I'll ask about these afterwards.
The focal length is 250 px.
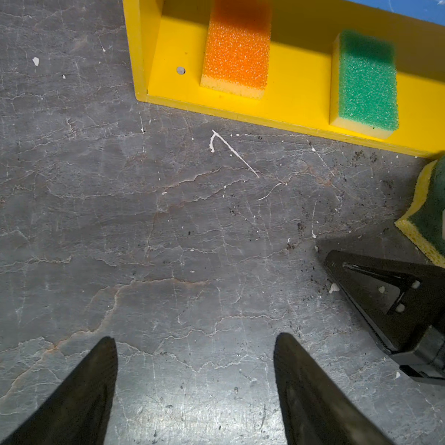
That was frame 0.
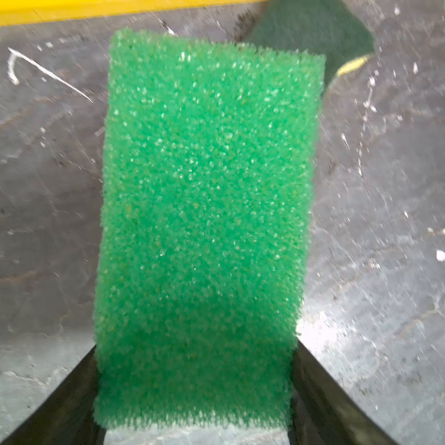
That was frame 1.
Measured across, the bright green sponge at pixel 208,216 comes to 6.4 centimetres.
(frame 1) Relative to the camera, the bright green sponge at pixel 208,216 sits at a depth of 7.6 centimetres.
